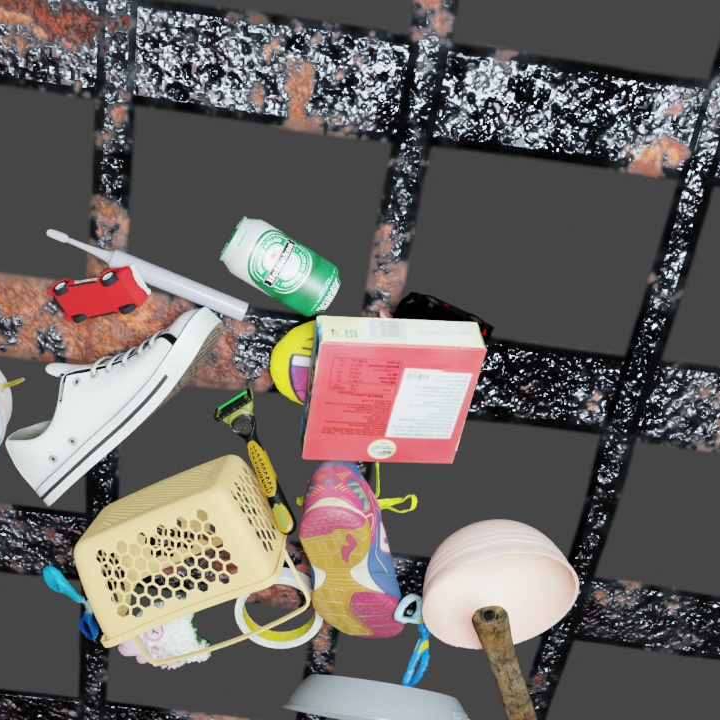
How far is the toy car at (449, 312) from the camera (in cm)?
82.4
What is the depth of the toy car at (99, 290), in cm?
81.9
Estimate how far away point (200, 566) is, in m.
0.821
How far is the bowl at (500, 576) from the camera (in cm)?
90.2
